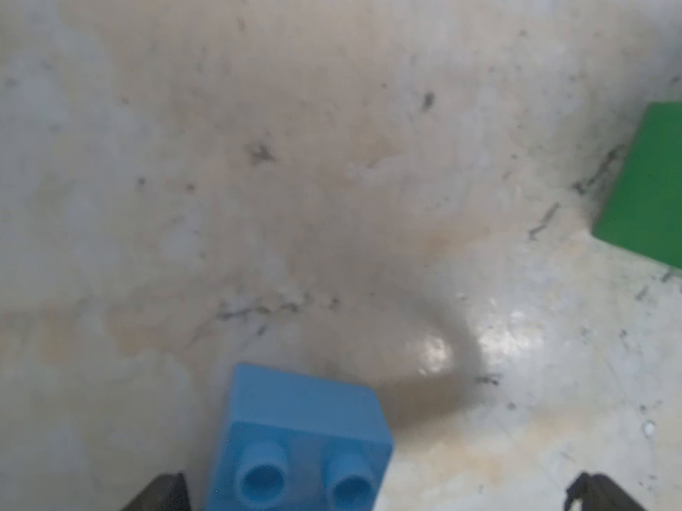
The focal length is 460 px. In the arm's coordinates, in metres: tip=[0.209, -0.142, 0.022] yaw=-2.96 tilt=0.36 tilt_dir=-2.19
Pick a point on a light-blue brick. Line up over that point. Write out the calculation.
Light-blue brick: at (294, 505)
Where the gripper would land: (369, 488)
Offset right in the picture ≈ -0.016 m
Offset up in the picture ≈ 0.006 m, after correcting for the viewing angle (in raw pixels, the point is below the landing spot)
Picture right, in the arm's axes = (cos(yaw), sin(yaw)) = (cos(-2.96), sin(-2.96)) = (-0.984, -0.181)
Picture up, in the arm's axes = (-sin(yaw), cos(yaw)) = (0.181, -0.984)
Move = offset right * picture right + offset up * picture up = -0.016 * (-0.984, -0.181) + 0.006 * (0.181, -0.984) = (0.017, -0.003) m
Target = tip + move = (0.209, -0.142) + (0.017, -0.003) = (0.226, -0.145) m
Distance to move = sqrt(0.017^2 + (-0.003)^2) = 0.017 m
Lined up before the move (within 0.02 m)? 0.017 < 0.02, so yes
